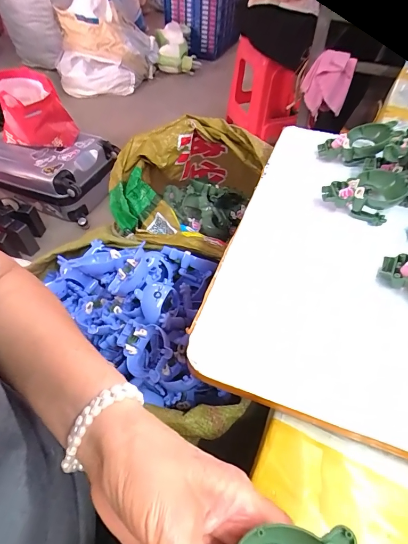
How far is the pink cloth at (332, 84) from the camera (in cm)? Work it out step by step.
Edges: (337, 51), (315, 119)
Physical span ≈ 25.2 cm
Span in pixels = √((337 − 315)² + (119 − 51)²) = 71 px
Focal length ≈ 330 px
Depth = focal length × physical span / span in pixels = 330 × 25.2 / 71 = 117.1 cm
